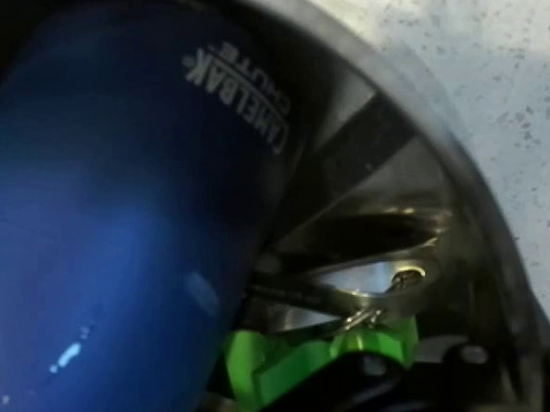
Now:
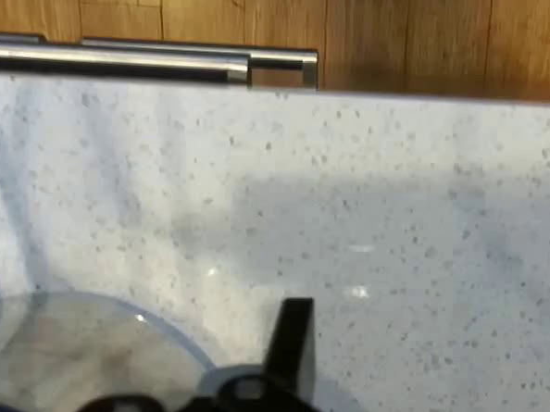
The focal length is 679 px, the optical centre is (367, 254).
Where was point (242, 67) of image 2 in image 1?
out of view
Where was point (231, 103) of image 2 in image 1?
out of view
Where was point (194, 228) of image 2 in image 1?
out of view
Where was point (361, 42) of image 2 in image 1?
out of view
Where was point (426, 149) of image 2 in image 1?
out of view
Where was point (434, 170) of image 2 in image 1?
out of view
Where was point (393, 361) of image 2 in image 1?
out of view
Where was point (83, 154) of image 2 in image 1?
out of view
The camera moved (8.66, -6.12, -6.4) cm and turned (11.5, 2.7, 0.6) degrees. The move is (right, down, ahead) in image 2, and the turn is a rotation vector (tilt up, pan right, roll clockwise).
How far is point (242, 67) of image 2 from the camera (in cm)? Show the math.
Match in image 1: out of view, so can't triangulate
Estimated depth ≈ 34.5 cm
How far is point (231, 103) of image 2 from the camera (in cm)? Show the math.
Match in image 1: out of view, so can't triangulate
Estimated depth ≈ 27.8 cm
